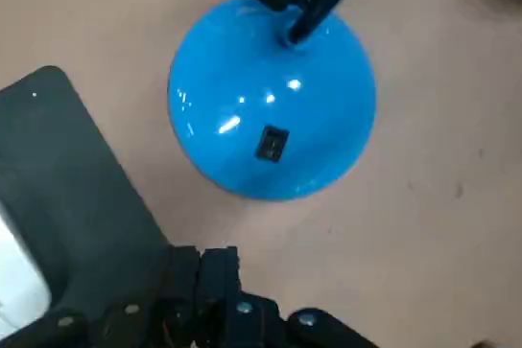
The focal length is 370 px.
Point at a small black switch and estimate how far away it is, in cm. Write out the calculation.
Position in the image: (272, 144)
Edges: (266, 160), (277, 129)
Size in the image = √((277 - 266)² + (160 - 129)²) = 33 px
Actual size ≈ 1.9 cm
Depth = focal length · actual size / size in the image = 370 · 1.9 / 33 = 21.3 cm
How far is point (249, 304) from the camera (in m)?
0.098
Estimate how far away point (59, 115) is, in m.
0.236
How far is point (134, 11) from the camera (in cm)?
24.6
